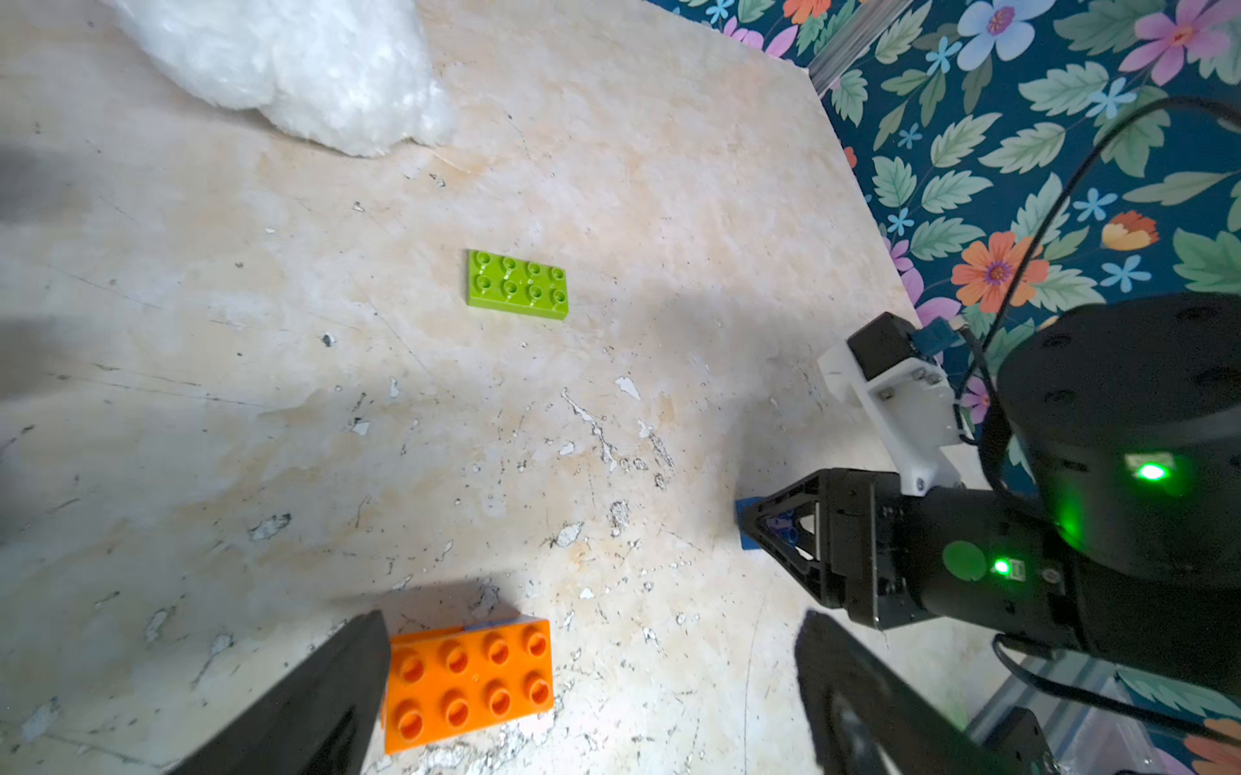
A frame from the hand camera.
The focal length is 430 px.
Suppose a sound pulse were emitted from the camera. Which would it hit sooner, the lime-green brick at pixel (510, 286) or the orange brick at pixel (467, 676)?
Answer: the orange brick
If a point cloud filter discards everything beyond a cutoff distance, which of the orange brick at pixel (467, 676) or the lime-green brick at pixel (510, 286) could survive while the other is cut?
Answer: the orange brick
